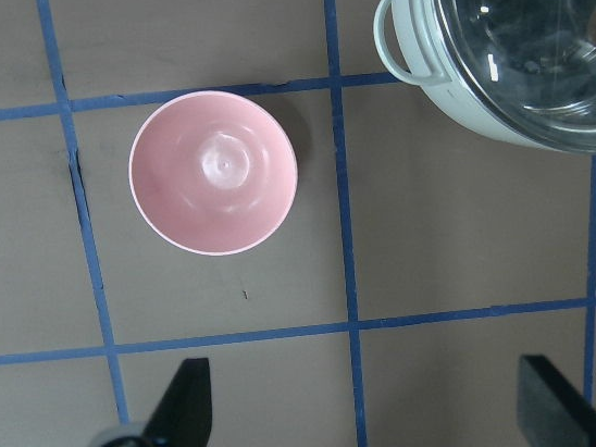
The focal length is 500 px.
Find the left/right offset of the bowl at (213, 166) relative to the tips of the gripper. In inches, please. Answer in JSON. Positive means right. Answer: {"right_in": -4.3}
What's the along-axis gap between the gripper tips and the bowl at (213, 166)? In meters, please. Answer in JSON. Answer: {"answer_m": 0.295}
